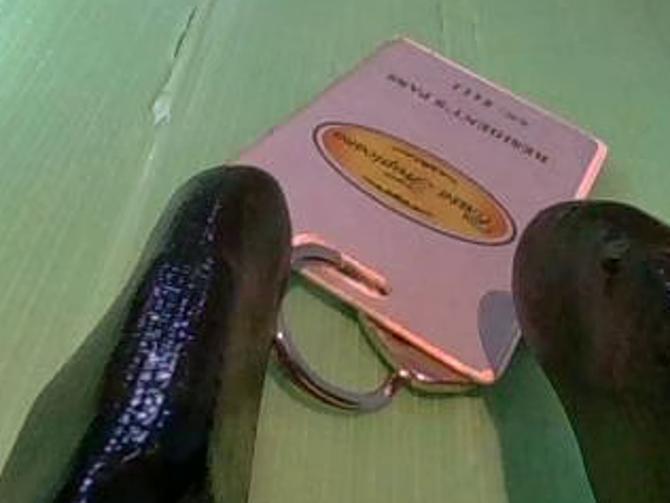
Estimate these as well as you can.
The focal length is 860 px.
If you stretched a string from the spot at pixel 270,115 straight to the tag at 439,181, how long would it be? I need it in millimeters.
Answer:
36
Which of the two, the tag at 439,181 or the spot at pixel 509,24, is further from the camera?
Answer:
spot at pixel 509,24
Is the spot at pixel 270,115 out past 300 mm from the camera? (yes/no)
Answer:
No
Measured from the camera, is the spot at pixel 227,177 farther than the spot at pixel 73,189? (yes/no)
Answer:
No
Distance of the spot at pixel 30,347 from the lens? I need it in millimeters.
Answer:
111
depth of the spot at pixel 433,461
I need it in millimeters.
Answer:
117
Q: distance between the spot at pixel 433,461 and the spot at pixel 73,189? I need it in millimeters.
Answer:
68
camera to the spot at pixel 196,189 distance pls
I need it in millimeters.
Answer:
102
